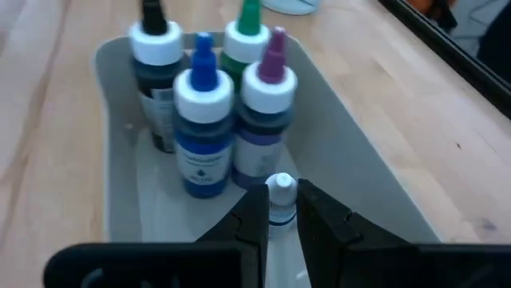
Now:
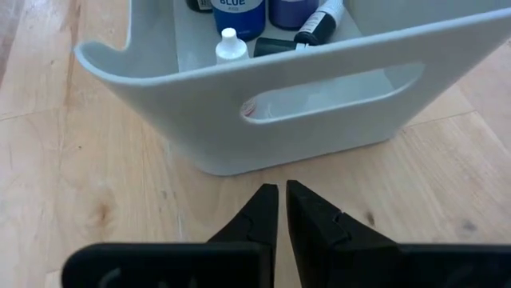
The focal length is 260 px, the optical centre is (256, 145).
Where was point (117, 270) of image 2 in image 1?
on the gripper
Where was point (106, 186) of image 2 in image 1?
out of view
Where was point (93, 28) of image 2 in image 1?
[39, 187]
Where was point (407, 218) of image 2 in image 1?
out of view
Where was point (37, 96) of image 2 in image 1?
out of view
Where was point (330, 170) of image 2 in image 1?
out of view
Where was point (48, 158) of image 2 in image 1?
out of view
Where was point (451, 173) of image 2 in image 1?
out of view
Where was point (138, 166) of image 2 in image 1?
out of view
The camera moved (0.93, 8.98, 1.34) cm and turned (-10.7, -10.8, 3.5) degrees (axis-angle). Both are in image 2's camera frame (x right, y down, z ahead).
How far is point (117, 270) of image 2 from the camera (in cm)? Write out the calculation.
Match in image 1: it moves with the camera, so can't triangulate
Depth ≈ 3.6 cm
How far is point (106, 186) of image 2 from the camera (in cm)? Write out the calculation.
Match in image 1: out of view, so can't triangulate
Depth ≈ 13.7 cm
